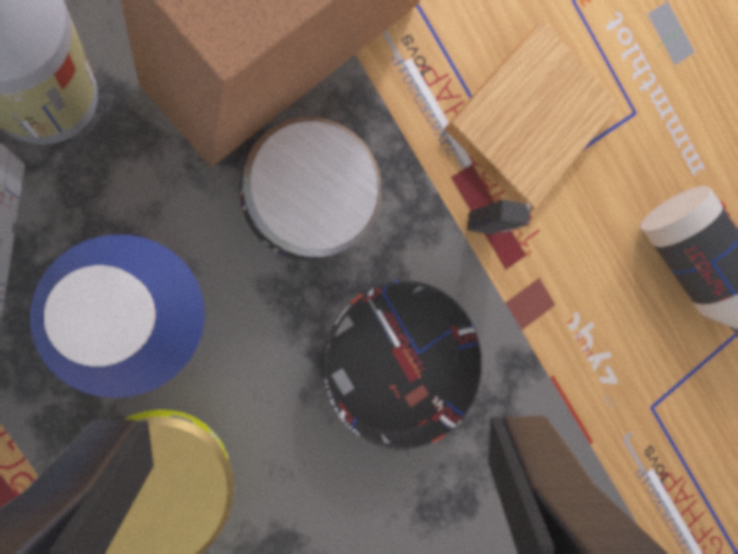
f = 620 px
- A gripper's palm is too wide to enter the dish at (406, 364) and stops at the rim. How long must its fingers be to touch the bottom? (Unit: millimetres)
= 20
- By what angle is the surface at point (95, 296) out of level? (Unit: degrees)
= 0
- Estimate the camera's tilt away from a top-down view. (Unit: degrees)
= 17
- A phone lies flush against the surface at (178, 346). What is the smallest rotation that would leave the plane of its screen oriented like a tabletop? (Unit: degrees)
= 64
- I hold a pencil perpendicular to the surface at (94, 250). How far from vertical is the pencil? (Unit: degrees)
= 64
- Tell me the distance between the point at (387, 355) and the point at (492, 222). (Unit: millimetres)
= 110
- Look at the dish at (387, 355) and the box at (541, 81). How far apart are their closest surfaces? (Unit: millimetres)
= 94
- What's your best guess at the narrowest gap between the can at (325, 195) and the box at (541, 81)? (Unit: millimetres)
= 70
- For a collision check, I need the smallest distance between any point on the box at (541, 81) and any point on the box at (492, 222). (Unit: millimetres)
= 19
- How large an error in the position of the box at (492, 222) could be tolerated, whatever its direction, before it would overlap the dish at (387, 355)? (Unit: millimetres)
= 53
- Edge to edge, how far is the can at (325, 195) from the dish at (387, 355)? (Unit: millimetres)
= 29
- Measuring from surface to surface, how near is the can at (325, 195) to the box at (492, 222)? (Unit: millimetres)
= 74
